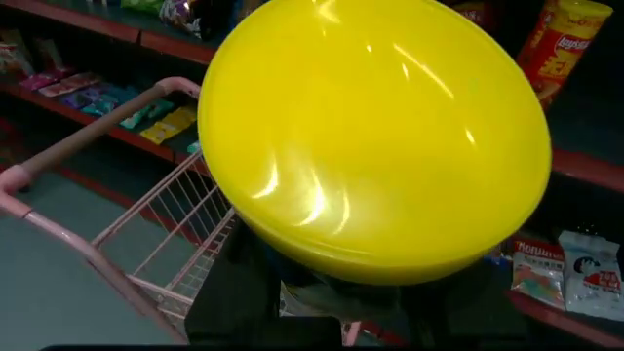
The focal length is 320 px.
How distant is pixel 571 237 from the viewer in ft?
2.827

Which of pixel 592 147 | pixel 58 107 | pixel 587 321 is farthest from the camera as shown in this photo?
pixel 58 107

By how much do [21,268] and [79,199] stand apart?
36.1 cm

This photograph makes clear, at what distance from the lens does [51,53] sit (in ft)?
4.585

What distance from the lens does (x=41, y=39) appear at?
1380mm

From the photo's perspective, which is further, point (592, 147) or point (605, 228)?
point (605, 228)

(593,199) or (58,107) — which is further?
(58,107)

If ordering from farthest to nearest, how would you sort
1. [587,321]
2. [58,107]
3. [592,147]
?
[58,107] → [587,321] → [592,147]

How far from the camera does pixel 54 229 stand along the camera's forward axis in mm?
432

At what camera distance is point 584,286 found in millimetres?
792

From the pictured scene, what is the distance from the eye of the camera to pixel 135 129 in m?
1.121

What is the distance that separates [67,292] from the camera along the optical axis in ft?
4.031

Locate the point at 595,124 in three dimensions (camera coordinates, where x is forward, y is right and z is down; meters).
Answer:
(0.618, 0.552, -0.109)

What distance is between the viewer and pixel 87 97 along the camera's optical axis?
1.231m

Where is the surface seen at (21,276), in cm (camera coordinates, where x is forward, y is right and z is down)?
(126.6, -115.9, 38.4)

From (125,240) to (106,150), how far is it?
1.688 feet

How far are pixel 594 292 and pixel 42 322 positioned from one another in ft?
5.702

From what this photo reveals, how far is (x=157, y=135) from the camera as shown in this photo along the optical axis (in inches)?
43.24

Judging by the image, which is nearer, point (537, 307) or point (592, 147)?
point (592, 147)

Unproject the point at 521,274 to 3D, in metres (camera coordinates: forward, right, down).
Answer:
(0.808, 0.533, 0.241)

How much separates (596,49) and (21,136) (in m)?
2.421

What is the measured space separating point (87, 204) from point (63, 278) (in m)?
0.377

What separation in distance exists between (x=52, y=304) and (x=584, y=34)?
5.622 feet
